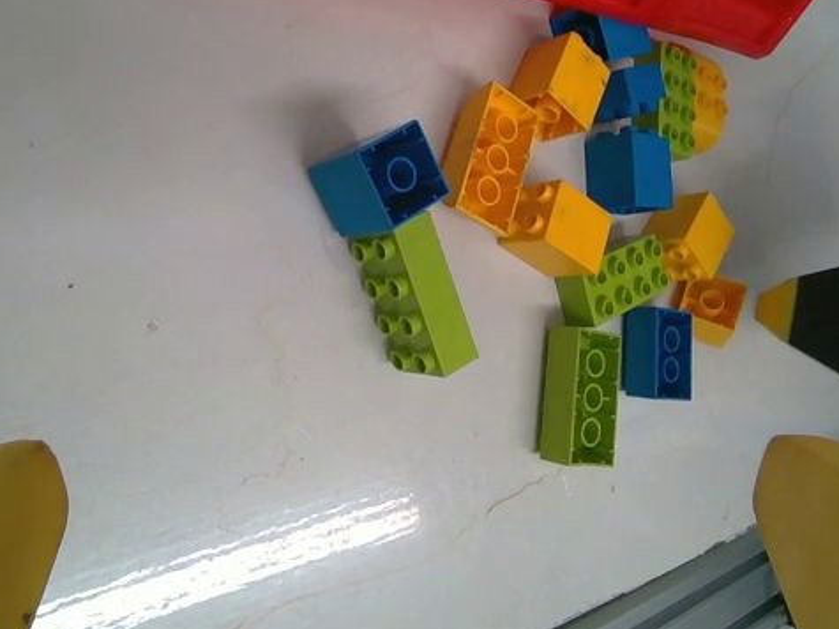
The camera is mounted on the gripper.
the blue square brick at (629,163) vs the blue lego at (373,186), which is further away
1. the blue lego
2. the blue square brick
2. the blue square brick
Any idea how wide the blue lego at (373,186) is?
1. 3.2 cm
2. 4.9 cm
1. 3.2 cm
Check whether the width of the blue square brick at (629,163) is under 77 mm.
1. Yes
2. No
1. Yes
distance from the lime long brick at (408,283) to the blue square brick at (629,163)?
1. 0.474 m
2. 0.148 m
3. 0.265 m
2. 0.148 m
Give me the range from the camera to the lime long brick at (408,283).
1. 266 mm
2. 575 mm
1. 266 mm
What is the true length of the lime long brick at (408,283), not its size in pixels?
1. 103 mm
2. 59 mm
2. 59 mm
